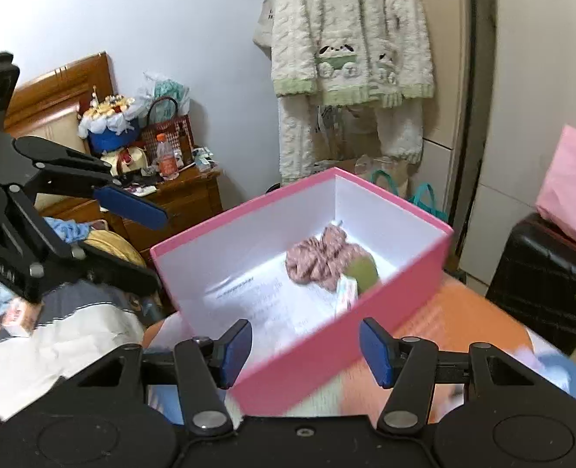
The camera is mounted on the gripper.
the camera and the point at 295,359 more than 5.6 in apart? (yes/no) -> yes
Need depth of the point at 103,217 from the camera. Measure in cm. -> about 112.6 cm
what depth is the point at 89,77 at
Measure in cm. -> about 101.1 cm
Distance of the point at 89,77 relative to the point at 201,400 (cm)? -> about 140.8 cm
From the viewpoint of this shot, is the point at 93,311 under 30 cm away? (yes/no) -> no
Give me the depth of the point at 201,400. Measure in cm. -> about 6.2 cm
